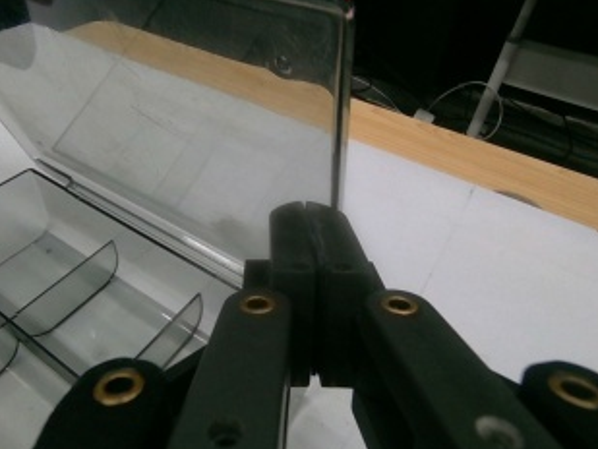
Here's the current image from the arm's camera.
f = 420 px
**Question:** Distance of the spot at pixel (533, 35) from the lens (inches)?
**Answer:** ~52.7 inches

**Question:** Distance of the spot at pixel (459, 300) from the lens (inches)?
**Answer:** ~9.2 inches

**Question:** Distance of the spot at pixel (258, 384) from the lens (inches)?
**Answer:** ~2.0 inches

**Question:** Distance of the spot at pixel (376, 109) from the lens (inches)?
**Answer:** ~16.4 inches

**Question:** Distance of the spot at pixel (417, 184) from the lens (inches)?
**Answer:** ~12.0 inches

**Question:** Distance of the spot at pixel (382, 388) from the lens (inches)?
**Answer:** ~2.5 inches

